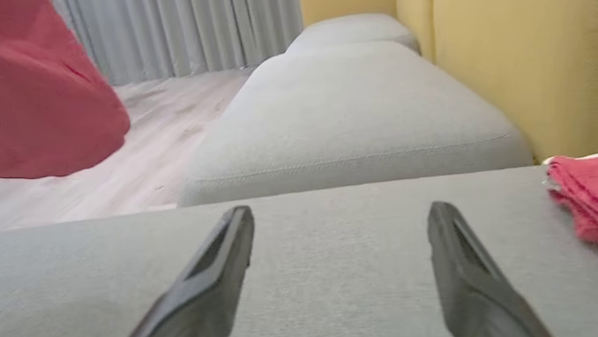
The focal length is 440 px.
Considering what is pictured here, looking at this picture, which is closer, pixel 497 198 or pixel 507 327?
pixel 507 327

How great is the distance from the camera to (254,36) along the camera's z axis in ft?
12.080

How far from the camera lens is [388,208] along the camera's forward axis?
391 mm

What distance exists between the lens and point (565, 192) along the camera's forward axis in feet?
1.009

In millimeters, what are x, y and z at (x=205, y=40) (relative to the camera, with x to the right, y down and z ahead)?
(-767, -1065, 3734)

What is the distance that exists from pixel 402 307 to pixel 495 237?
104 mm

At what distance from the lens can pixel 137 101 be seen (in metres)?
3.100

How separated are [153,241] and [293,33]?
3.442 meters

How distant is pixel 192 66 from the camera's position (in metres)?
3.822

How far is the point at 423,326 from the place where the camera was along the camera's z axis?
0.808 feet

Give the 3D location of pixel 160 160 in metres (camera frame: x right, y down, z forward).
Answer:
(-0.569, -0.033, 1.849)

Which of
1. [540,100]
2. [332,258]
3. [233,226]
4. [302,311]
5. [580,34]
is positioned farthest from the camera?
[540,100]

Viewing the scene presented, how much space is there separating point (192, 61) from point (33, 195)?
231.5cm

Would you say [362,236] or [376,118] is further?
[376,118]

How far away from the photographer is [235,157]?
2.259 ft

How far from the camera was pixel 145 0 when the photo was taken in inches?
144.62

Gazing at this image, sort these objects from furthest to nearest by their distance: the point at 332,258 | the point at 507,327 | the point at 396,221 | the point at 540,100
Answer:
the point at 540,100, the point at 396,221, the point at 332,258, the point at 507,327

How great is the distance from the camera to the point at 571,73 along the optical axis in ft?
1.796

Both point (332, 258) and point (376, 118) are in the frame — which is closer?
point (332, 258)

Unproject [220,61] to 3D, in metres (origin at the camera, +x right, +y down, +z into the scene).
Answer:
(-0.660, -0.903, 3.780)

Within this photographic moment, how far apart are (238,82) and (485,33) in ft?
7.981

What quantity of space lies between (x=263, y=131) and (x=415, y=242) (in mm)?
459

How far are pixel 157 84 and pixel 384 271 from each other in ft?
11.829
